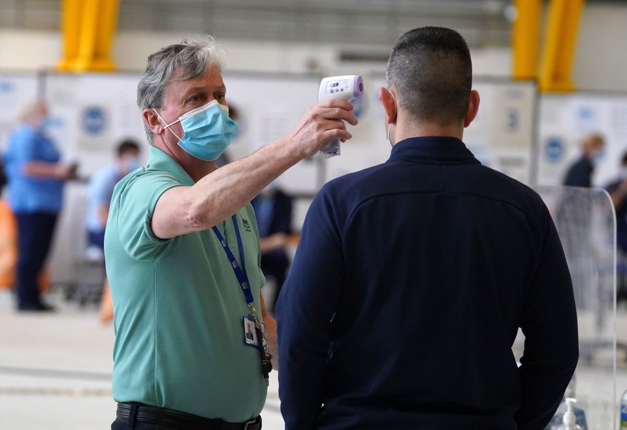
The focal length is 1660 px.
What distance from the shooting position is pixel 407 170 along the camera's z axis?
108 inches

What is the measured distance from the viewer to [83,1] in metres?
22.5

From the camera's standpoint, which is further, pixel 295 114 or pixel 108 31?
pixel 108 31

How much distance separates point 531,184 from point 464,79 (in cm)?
343

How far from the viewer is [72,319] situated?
562 inches

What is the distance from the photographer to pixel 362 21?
25.7m

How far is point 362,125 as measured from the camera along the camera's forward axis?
1291 centimetres

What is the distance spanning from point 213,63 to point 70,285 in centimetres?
1403

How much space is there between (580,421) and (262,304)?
3.83 ft

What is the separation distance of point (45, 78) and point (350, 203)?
586 inches

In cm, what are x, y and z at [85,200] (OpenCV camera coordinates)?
(-240, -15, 1748)

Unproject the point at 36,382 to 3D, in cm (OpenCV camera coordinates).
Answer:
(-156, 95, 934)

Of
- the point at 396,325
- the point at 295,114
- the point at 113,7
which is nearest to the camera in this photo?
the point at 396,325

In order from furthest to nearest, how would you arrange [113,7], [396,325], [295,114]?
[113,7] > [295,114] > [396,325]

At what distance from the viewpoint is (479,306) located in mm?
2771

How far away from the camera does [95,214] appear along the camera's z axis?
15664mm

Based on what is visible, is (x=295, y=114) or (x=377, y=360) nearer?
(x=377, y=360)

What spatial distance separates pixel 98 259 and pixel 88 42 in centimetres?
696

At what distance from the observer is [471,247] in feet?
8.95

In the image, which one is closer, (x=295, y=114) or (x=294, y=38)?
(x=295, y=114)

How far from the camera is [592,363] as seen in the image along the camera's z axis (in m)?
5.74

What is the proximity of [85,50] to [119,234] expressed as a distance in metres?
19.4

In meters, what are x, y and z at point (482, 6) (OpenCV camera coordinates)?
(2.61, -3.22, 25.58)
